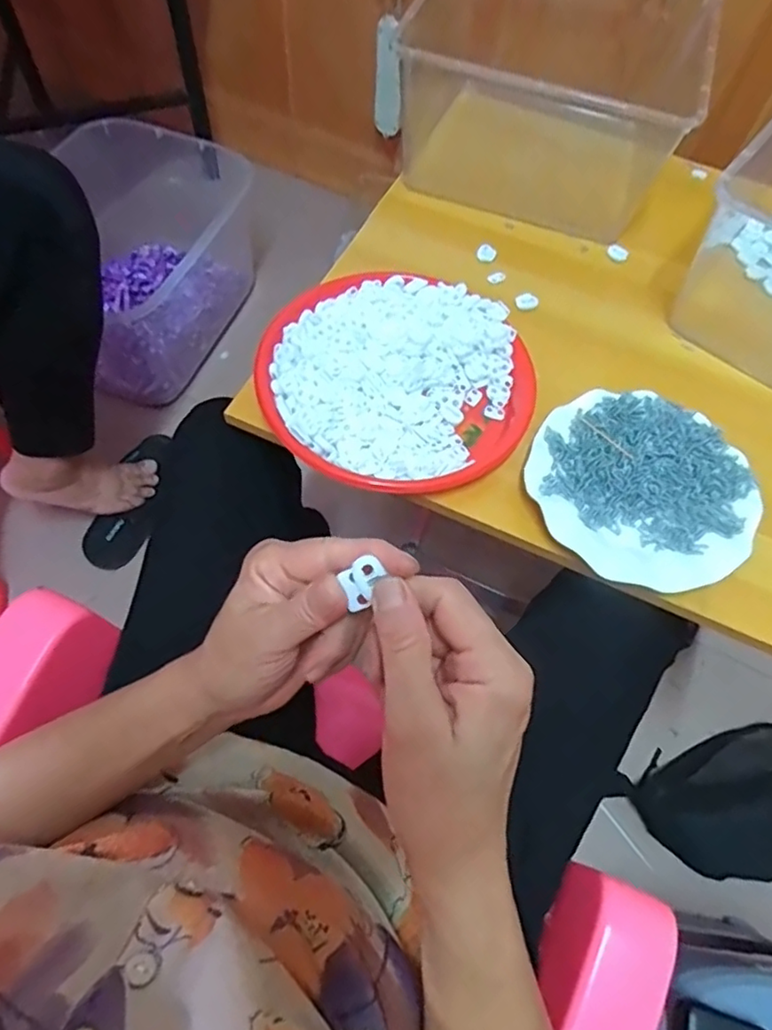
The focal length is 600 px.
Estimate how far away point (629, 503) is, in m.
0.491
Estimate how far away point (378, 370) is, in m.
0.511
